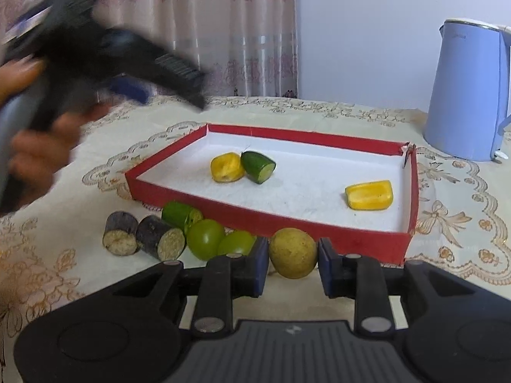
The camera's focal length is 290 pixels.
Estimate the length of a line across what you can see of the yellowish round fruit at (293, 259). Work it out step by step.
Real span ≈ 2.6 cm
Edge pixels: (293, 228), (293, 279)
Span in the image = 279 - 228 = 51 px
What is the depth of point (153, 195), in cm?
28.9
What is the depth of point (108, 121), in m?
0.627
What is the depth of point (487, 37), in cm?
32.9
